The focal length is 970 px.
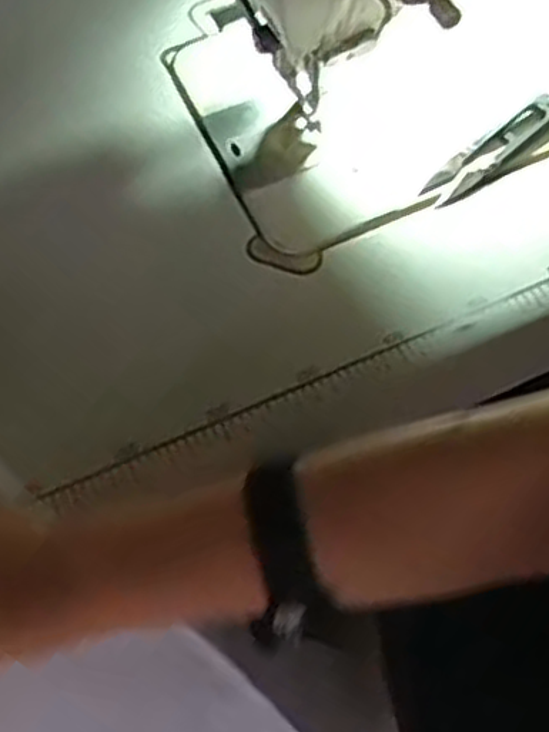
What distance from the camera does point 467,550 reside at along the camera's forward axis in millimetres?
396

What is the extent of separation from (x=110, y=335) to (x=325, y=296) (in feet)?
0.427

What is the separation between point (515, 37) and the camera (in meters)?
0.952

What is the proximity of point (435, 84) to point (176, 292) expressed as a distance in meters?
0.623

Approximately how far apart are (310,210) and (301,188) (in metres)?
0.014

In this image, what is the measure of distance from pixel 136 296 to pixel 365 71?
616 mm

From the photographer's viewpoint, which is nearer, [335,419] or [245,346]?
[335,419]

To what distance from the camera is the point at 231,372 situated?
1.859ft

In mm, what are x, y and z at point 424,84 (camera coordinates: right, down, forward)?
(166, -312, 1075)

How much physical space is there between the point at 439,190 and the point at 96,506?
0.892ft

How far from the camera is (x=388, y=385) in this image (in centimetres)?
51.3

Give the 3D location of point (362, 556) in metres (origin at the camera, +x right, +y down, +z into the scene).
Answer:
(0.037, 0.080, 0.410)

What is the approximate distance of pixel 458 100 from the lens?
109.2 cm

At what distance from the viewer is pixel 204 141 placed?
0.590 metres

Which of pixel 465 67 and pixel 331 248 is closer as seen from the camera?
pixel 331 248

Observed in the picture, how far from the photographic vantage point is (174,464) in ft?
1.597

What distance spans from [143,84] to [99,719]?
0.406 metres

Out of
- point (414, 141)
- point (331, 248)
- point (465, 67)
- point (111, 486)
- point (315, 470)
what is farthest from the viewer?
point (414, 141)

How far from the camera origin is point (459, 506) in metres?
0.388

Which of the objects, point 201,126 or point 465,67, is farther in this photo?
point 465,67

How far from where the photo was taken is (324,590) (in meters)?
0.419

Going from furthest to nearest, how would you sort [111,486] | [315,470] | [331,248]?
1. [331,248]
2. [111,486]
3. [315,470]

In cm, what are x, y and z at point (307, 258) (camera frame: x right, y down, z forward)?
(1.9, -6.1, 55.3)
